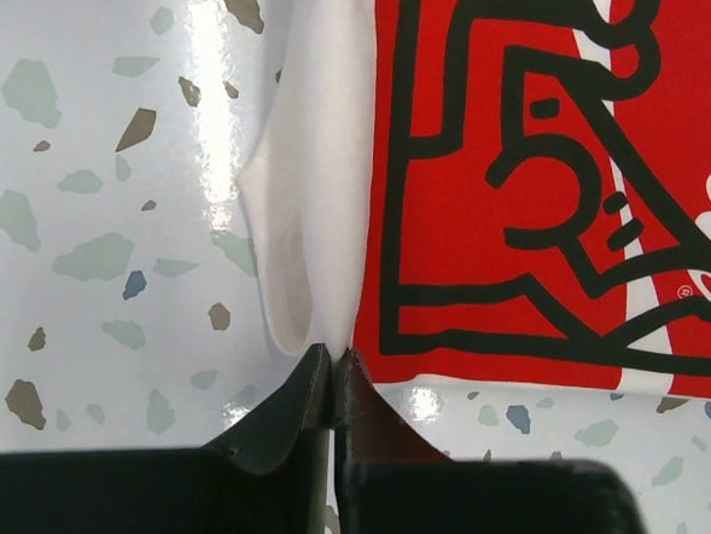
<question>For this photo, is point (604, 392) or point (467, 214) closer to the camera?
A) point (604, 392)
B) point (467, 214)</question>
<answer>B</answer>
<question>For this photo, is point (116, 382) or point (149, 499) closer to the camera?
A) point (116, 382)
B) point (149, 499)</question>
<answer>B</answer>
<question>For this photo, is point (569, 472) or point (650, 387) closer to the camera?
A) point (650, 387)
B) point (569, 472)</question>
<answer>B</answer>
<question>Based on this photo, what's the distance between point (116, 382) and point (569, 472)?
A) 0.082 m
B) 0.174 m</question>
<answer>B</answer>
